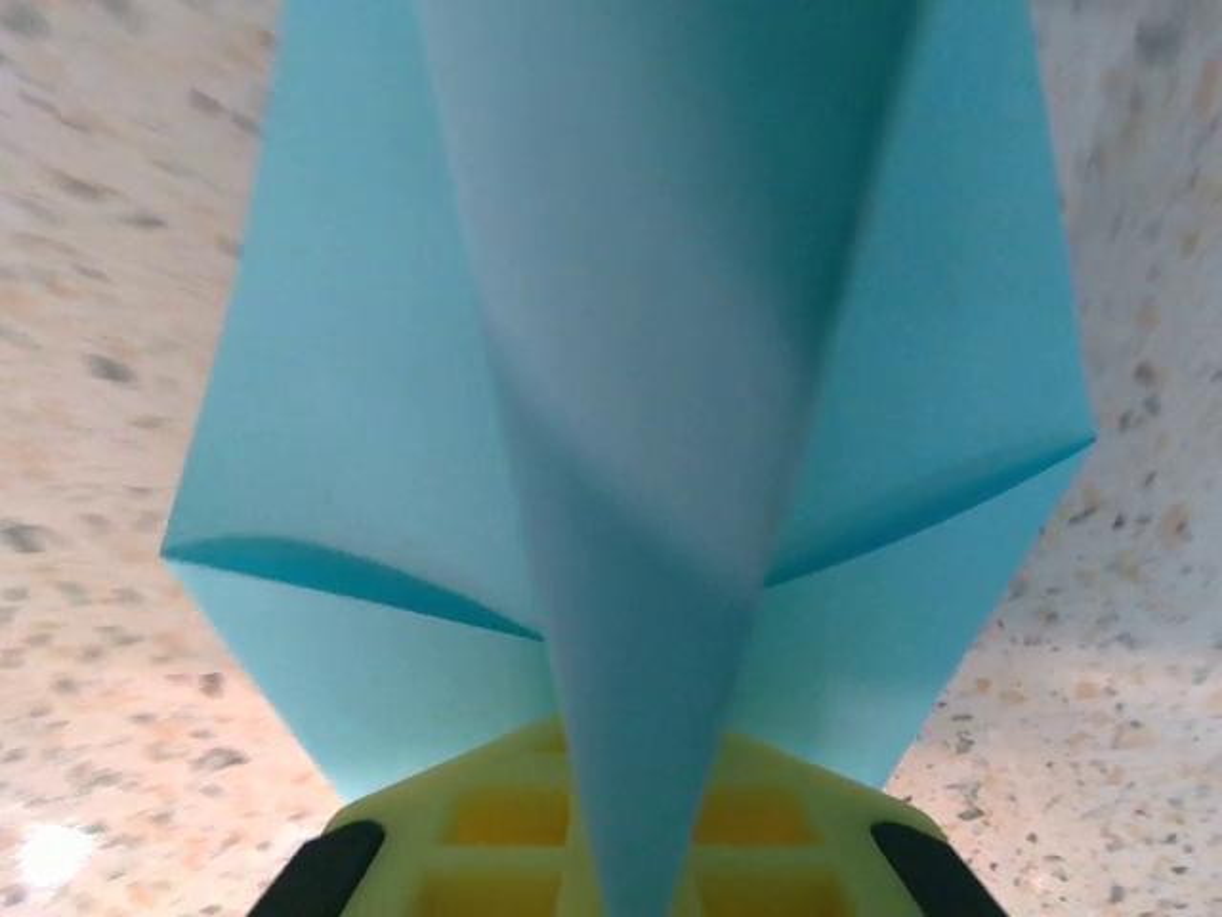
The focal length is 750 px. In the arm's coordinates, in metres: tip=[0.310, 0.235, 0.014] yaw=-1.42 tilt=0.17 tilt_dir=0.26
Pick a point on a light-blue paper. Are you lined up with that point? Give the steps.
Light-blue paper: at (642, 310)
Spot straight below the gripper: (625, 719)
Gap right in the image ≈ 0.003 m
Gap up in the image ≈ 0.052 m
Image right, in the arm's axes = (cos(yaw), sin(yaw)) = (cos(-1.42), sin(-1.42)) = (0.150, -0.989)
Image up, in the arm's axes = (-sin(yaw), cos(yaw)) = (0.989, 0.150)
Move = gap right * image right + gap up * image up = 0.003 * (0.150, -0.989) + 0.052 * (0.989, 0.150) = (0.052, 0.005) m
Target = tip + move = (0.310, 0.235) + (0.052, 0.005) = (0.362, 0.240) m
Length of the move = sqrt(0.052^2 + 0.005^2) = 0.052 m
Lined up (within 0.02 m)? 0.052 >= 0.02, so no
